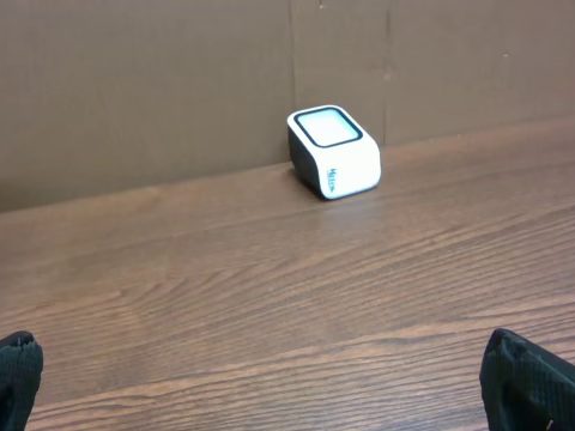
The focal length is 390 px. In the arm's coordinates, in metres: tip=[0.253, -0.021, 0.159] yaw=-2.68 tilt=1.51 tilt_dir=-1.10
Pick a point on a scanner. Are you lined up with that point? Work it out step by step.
Scanner: at (334, 152)
Spot straight below the gripper: below the image
Gap right in the image ≈ 0.097 m
Gap up in the image ≈ 0.399 m
Image right, in the arm's axes = (cos(yaw), sin(yaw)) = (cos(-2.68), sin(-2.68)) = (-0.895, -0.445)
Image up, in the arm's axes = (-sin(yaw), cos(yaw)) = (0.445, -0.895)
Move = gap right × image right + gap up × image up = 0.097 × (-0.895, -0.445) + 0.399 × (0.445, -0.895) = (0.091, -0.400) m
New position = tip + move = (0.253, -0.021) + (0.091, -0.400) = (0.344, -0.421) m
Distance to move = √(0.091² + (-0.400)²) = 0.410 m
Lined up (within 0.02 m)? 0.410 ≥ 0.02, so no
